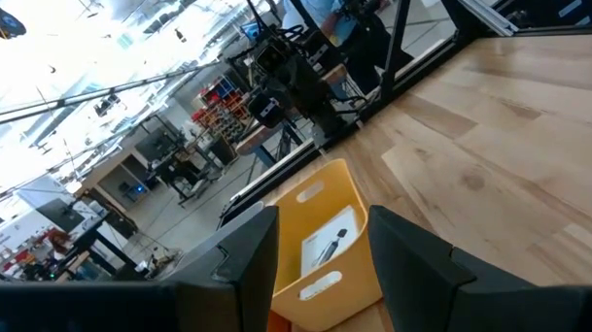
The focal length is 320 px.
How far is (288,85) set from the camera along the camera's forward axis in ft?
1.900

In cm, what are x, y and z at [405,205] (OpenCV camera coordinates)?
(13.8, 4.9, 39.2)

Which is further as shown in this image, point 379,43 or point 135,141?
point 135,141

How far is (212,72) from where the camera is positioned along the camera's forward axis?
14.086 feet

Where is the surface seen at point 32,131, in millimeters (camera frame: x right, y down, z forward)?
(-3142, -412, 3771)

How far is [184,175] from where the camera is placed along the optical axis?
4.340 m

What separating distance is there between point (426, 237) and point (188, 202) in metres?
4.642

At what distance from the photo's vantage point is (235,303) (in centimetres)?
5.3

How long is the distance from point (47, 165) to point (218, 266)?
482.5 centimetres

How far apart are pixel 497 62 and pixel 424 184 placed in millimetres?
292

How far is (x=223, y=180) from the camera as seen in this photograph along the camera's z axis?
4.183 m

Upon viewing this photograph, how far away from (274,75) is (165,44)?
4135 millimetres

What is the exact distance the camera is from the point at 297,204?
0.476m

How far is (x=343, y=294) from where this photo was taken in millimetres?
302

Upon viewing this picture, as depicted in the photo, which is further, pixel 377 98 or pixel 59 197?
pixel 59 197

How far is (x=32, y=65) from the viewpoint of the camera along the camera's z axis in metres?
3.591

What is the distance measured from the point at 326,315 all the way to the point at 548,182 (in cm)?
24.3

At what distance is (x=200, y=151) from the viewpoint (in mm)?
4383

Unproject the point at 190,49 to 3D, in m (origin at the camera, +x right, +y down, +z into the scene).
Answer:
(-1.397, -1.546, 4.166)

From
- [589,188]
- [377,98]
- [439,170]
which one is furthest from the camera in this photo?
[377,98]

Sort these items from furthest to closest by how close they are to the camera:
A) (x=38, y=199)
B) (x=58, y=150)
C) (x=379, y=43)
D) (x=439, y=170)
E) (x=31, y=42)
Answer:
(x=58, y=150) → (x=31, y=42) → (x=38, y=199) → (x=379, y=43) → (x=439, y=170)

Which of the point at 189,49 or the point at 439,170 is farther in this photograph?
the point at 189,49

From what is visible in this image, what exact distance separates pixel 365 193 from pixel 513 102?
0.759 feet
